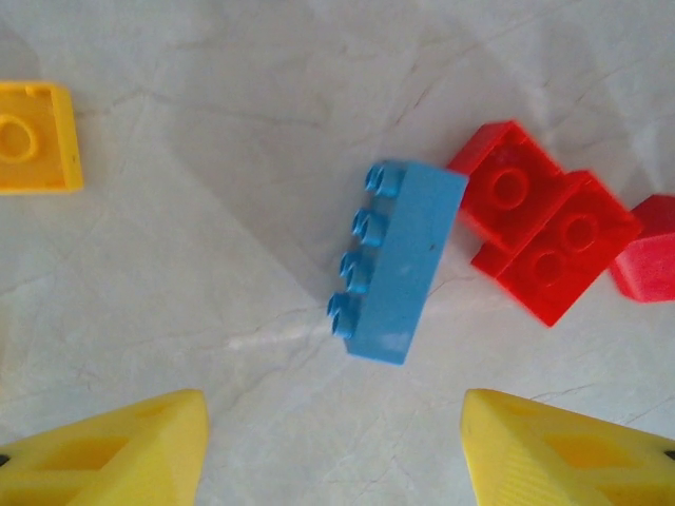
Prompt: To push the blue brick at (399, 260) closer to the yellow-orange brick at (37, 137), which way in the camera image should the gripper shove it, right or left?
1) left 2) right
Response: 1)

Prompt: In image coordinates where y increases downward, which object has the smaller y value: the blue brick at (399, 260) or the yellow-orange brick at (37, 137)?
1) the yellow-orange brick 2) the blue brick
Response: 1)

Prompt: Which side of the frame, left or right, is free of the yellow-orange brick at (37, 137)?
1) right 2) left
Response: 1)

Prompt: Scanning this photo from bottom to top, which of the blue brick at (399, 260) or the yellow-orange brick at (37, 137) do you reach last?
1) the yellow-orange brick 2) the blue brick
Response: 1)

